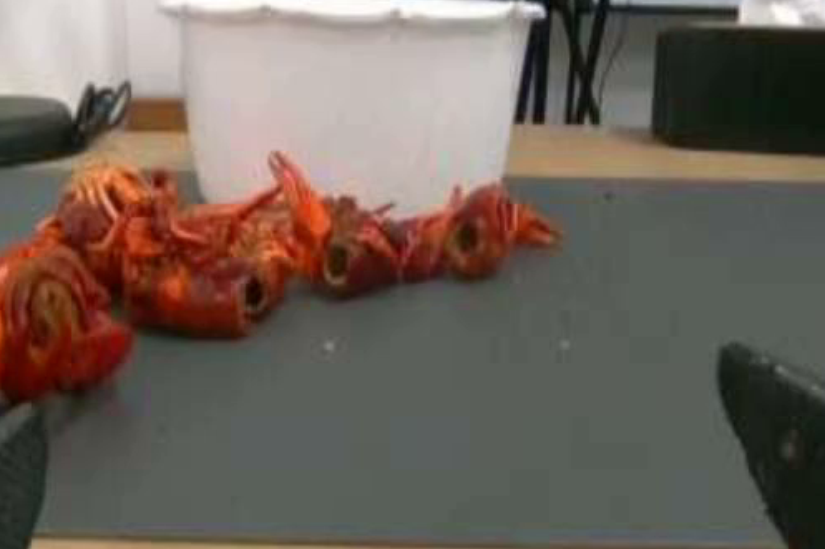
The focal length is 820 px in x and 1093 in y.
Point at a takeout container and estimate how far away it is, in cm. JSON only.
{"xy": [385, 93], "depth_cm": 39.7}
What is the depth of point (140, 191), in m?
0.41
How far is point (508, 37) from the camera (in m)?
0.42
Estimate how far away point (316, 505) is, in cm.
22.0
